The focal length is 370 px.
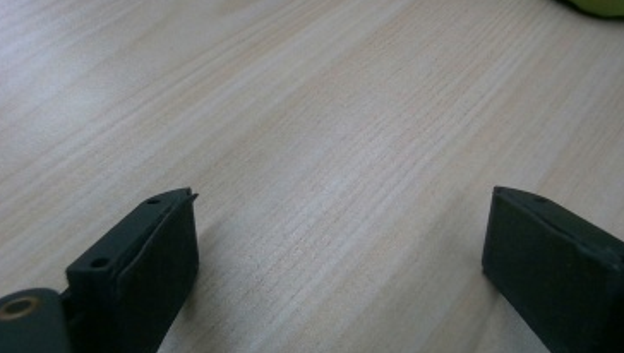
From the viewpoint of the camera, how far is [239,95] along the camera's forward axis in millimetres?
134

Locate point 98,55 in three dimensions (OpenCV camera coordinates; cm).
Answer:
(-8.2, -4.6, 14.3)

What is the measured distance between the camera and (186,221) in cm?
8.2

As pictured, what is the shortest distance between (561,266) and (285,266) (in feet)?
0.214

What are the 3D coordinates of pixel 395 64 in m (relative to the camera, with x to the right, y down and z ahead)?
(0.032, -0.043, 0.143)

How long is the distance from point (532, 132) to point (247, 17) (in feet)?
0.385

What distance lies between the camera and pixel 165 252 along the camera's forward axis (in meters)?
0.072

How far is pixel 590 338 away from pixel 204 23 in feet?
0.514

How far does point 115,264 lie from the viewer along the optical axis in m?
0.058

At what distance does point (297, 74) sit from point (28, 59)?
103 mm

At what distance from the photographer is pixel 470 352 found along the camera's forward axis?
94 millimetres

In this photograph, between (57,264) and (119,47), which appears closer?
(57,264)

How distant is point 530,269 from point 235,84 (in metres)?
0.108

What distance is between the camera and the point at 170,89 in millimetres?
135

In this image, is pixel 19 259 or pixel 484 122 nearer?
pixel 19 259

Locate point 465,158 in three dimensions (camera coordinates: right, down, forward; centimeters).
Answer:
(5.1, -0.6, 12.3)

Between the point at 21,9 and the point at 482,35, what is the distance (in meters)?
0.191

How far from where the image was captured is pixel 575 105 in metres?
0.135

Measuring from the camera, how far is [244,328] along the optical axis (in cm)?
9.6

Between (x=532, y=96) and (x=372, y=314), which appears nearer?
(x=372, y=314)

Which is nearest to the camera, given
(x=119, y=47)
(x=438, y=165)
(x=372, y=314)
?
(x=372, y=314)

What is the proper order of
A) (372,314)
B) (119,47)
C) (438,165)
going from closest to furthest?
(372,314) < (438,165) < (119,47)

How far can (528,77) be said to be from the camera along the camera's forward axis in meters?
0.141
